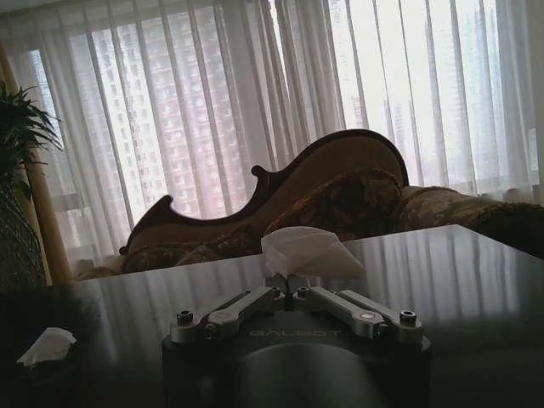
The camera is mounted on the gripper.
Question: Estimate how far from the lens the point at [27, 72] is. Use m. Number only.
Answer: 2.46

Question: Depth to the point at [149, 242], please. Use m. Number only.
Answer: 1.86

Question: Is the camera more than 1 m away from the point at [127, 182]? Yes or no?
Answer: yes

Question: Please report the distance between the lens and the point at [127, 115]. Use m. Number only.
Answer: 2.46

Question: I'd like to know the distance between the point at [482, 382] and the point at [127, 182]. Use m. Number only.
Answer: 2.61

Question: the point at [38, 155] or the point at [482, 382] nearer to camera
Answer: point at [482, 382]

